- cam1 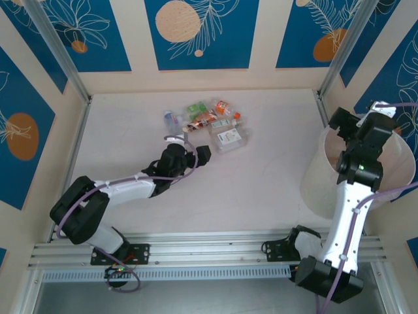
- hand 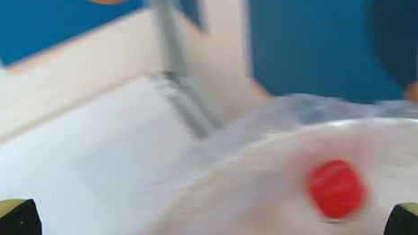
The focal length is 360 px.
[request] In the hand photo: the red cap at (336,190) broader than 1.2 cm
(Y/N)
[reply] Y
